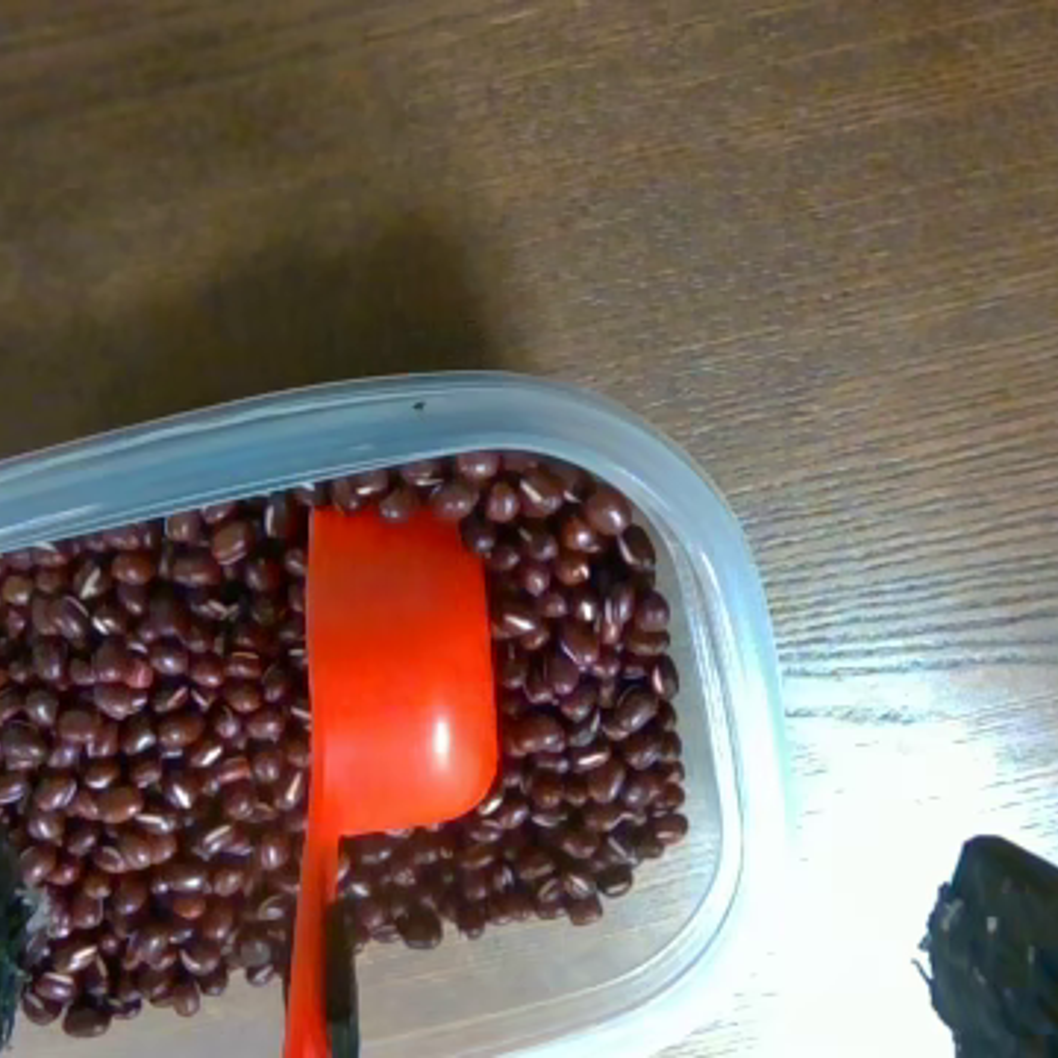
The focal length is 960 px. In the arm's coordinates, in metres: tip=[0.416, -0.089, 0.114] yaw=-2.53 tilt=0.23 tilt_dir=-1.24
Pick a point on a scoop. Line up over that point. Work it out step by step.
Scoop: at (401, 686)
Where the gripper would land: (473, 675)
Gap right in the image ~ -0.011 m
Gap up in the image ~ -0.001 m
Image right, in the arm's axes = (cos(yaw), sin(yaw)) = (cos(-2.53), sin(-2.53)) = (-0.819, -0.574)
Image up, in the arm's axes = (-sin(yaw), cos(yaw)) = (0.574, -0.819)
Move = gap right * image right + gap up * image up = -0.011 * (-0.819, -0.574) + (-0.001) * (0.574, -0.819) = (0.008, 0.007) m
Goal = tip + move = (0.416, -0.089) + (0.008, 0.007) = (0.424, -0.082) m
Distance to move = sqrt(0.008**2 + 0.007**2) = 0.011 m
Lined up to begin with (within 0.02 m)? 0.011 < 0.02, so yes
